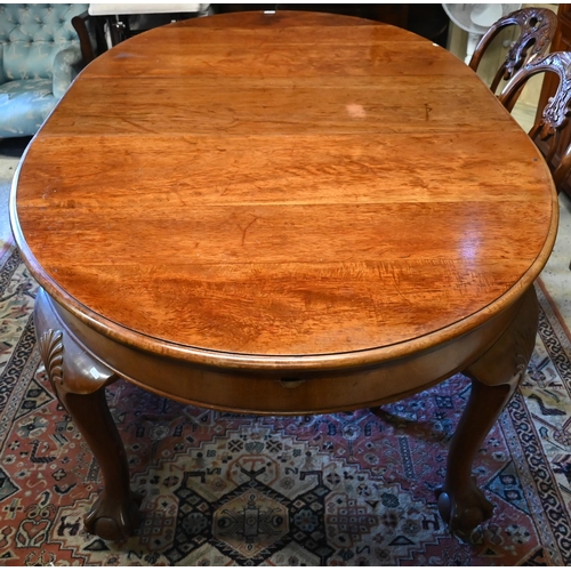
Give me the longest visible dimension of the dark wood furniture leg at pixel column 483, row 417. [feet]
2.0 feet
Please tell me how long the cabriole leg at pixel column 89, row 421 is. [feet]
2.0 feet
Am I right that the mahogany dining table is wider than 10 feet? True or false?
false
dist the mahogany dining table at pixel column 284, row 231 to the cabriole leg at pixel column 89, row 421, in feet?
2.1 feet
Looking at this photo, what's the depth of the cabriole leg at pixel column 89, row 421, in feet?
6.8 feet
